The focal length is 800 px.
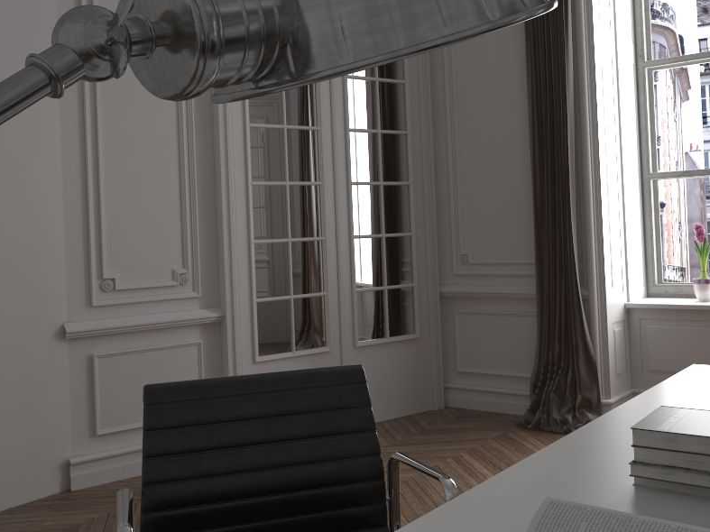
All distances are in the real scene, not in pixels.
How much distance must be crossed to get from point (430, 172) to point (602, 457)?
382 cm

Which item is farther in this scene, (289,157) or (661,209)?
(661,209)

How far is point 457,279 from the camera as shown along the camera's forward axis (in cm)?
535

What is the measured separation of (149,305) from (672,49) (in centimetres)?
584

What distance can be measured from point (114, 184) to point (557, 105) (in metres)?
2.59

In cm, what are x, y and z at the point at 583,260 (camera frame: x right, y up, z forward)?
(137, 4, 478)

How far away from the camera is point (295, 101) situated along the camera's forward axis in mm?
4691

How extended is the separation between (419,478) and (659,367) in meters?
1.87

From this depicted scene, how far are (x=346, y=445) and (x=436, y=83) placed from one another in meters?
4.02

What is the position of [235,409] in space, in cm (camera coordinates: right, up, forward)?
(-25, -30, 167)

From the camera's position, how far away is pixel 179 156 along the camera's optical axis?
14.2ft

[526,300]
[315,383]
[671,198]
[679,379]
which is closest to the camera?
[315,383]

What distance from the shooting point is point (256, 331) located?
456cm

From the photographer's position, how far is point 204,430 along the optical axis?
64.9 inches

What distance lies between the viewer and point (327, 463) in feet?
5.56

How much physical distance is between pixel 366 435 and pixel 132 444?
110 inches

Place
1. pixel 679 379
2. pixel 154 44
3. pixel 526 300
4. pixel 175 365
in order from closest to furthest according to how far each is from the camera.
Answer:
1. pixel 154 44
2. pixel 679 379
3. pixel 175 365
4. pixel 526 300

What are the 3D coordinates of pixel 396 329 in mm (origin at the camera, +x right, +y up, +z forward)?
(268, -406, 5157)

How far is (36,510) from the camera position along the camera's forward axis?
12.3 feet

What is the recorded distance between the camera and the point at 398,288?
5.15m

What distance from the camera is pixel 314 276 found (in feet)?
15.7

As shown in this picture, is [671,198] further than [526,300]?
Yes

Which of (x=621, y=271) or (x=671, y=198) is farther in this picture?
(x=671, y=198)
